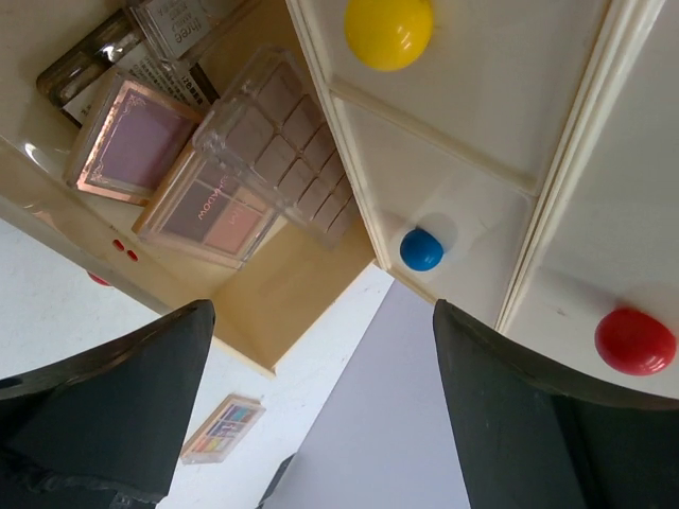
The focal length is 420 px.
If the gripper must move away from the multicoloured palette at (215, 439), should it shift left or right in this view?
Right.
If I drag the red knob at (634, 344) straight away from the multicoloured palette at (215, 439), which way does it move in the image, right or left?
Right.
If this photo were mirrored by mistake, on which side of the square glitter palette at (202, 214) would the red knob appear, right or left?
Left.
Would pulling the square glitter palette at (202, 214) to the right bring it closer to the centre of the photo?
Yes.
